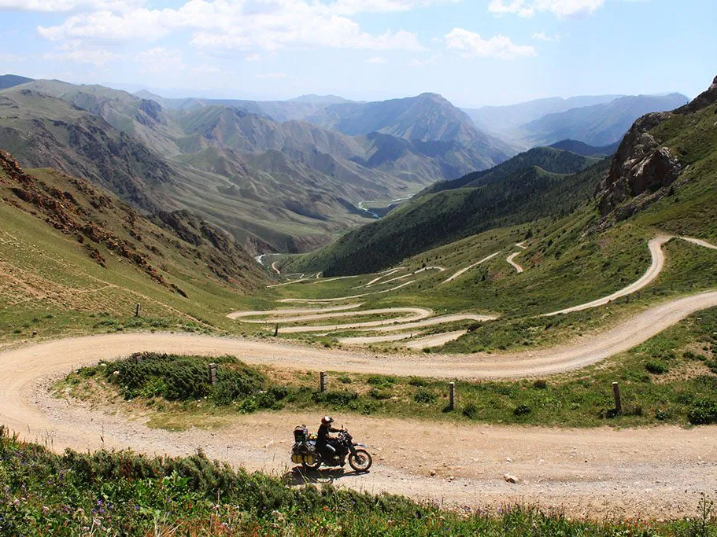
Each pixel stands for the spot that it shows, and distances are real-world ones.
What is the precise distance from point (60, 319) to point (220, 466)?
27.8 m

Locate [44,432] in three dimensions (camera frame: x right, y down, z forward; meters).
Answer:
(-13.35, 6.97, 19.68)

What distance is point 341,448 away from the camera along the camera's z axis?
16.9m

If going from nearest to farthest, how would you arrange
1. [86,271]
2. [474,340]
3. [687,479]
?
[687,479] → [474,340] → [86,271]

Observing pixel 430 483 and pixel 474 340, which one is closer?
pixel 430 483

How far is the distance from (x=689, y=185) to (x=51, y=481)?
295ft

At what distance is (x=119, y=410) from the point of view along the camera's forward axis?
21978 mm

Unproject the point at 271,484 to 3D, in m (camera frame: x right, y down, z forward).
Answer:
(-2.65, 6.58, 14.00)

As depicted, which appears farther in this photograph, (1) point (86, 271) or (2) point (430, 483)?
(1) point (86, 271)

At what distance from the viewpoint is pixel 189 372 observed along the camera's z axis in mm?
24460

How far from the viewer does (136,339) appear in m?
33.4

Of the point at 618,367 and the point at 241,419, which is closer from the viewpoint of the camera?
the point at 241,419

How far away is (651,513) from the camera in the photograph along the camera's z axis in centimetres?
1398

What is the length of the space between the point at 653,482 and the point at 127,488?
1686cm

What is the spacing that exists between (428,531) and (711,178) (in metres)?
82.5

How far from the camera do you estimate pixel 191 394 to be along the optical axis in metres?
23.1

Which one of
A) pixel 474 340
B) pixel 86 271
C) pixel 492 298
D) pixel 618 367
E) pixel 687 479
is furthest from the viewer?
pixel 492 298

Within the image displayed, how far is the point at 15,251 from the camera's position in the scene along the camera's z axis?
5155cm

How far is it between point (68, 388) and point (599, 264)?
62.4 m

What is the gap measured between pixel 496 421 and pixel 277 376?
41.3ft

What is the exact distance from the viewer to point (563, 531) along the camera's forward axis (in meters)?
12.3

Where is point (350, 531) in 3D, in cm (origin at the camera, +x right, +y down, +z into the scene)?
(-19, 633, 1105)

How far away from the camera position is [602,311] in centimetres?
3881
